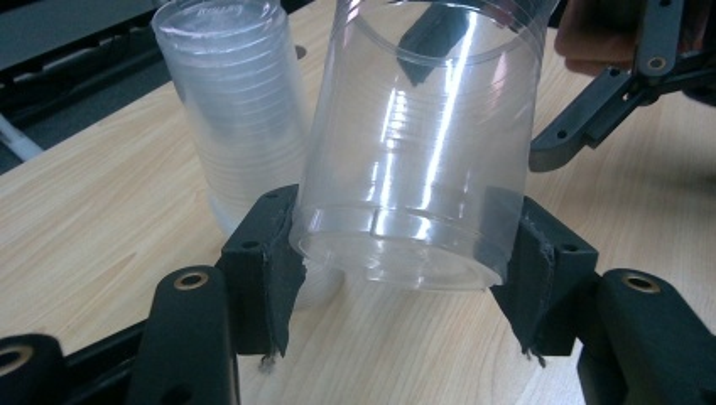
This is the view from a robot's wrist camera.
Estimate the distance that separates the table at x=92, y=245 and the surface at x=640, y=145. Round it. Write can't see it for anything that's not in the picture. Close to 50 cm.
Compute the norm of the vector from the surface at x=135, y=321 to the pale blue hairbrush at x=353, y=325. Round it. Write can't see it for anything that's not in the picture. can't see it
